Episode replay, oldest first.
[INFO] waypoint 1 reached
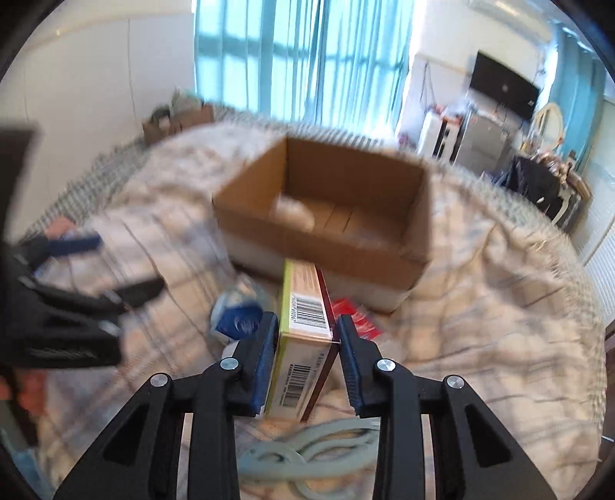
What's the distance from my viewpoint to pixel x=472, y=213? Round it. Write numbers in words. Fourteen inches
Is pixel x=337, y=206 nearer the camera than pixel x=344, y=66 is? Yes
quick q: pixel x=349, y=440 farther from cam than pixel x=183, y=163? No
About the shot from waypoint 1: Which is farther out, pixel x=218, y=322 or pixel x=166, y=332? Pixel x=218, y=322
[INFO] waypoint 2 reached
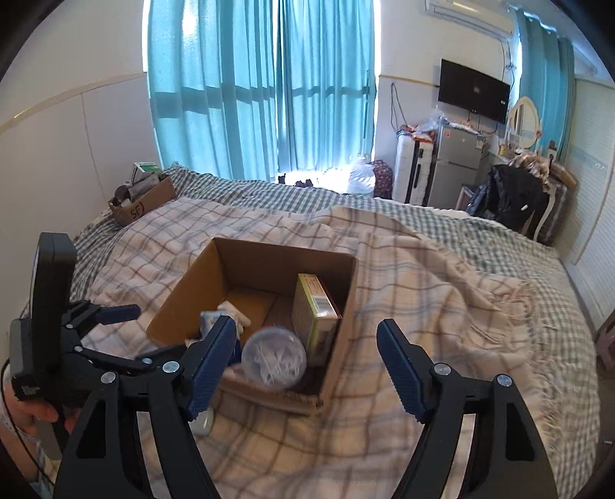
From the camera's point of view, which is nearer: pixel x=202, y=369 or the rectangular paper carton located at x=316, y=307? Pixel x=202, y=369
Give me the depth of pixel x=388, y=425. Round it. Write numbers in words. Eight inches
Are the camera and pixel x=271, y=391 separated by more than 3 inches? Yes
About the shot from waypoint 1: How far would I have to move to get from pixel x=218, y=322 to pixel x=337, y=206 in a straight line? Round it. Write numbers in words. Ten inches
